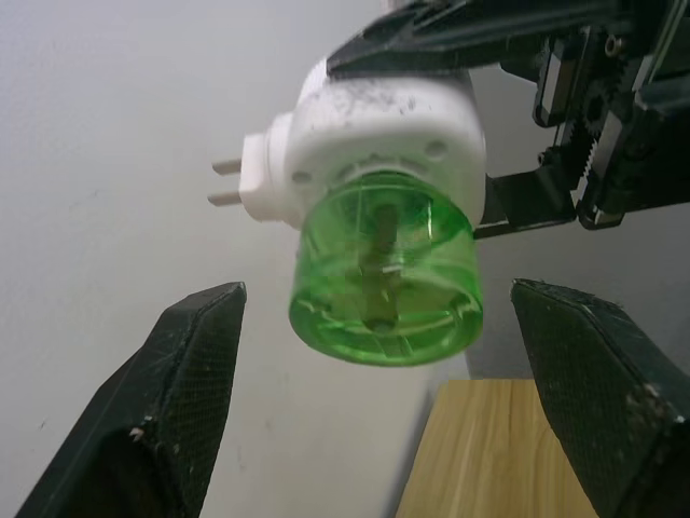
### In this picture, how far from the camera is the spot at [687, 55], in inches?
3.7 in

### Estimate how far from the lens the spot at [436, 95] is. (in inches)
3.5 in

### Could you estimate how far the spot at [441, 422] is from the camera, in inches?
19.5 in

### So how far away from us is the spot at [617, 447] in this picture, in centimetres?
6.4 cm

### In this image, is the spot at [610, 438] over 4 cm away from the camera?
yes

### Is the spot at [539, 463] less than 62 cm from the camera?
yes

